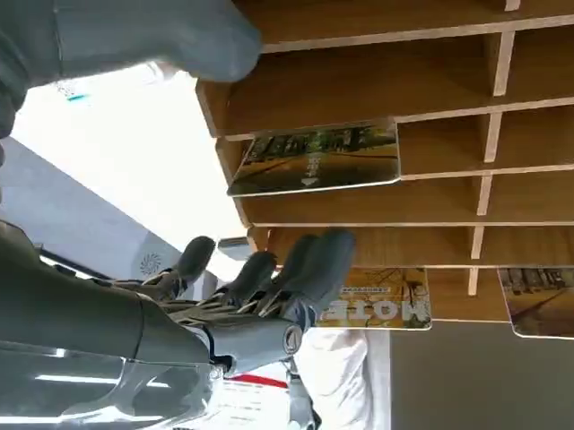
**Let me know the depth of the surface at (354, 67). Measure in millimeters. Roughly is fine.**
Maybe 154mm.

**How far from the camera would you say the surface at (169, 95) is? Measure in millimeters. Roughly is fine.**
261mm, roughly.

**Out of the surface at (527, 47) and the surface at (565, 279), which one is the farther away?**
The surface at (565, 279), I'd say.

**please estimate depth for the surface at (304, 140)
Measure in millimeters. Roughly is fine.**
145mm, roughly.

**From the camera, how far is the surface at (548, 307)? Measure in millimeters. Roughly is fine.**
It's about 157mm away.

